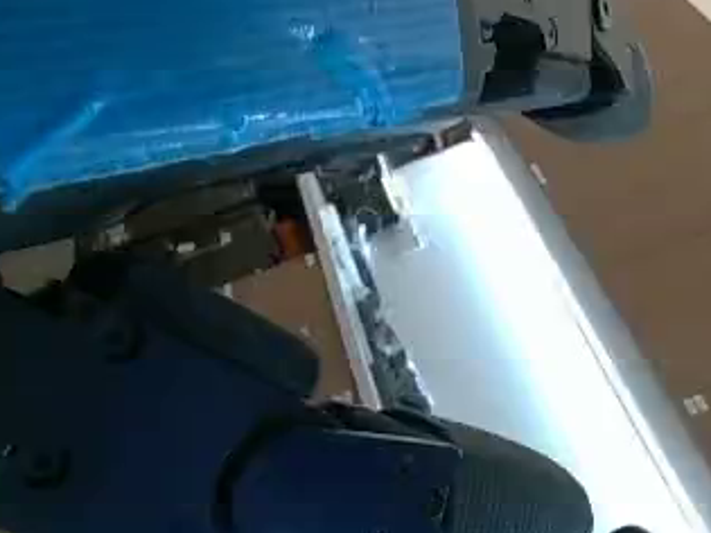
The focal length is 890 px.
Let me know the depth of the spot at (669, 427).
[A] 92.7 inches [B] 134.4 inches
A
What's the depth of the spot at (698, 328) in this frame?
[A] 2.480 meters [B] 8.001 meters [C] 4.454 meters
A
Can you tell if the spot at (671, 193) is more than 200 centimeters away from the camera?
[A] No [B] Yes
B
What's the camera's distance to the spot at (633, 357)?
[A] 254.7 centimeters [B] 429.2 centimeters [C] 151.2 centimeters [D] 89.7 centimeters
A
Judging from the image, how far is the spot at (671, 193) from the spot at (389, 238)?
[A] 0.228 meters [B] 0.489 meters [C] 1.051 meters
C
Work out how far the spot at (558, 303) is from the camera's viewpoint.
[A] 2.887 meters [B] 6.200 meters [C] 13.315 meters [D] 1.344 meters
A
